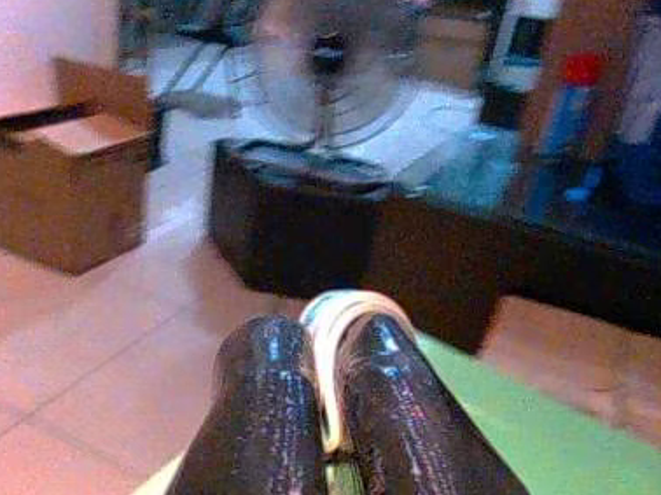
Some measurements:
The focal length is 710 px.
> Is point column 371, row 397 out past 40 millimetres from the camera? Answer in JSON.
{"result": true}
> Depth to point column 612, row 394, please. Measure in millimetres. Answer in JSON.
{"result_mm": 824}
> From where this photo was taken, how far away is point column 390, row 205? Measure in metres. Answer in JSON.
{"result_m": 1.000}
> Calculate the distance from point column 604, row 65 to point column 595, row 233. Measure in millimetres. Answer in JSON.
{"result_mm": 353}
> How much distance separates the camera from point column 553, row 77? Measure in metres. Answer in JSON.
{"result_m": 1.209}
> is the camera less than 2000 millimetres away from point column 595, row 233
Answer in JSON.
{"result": true}
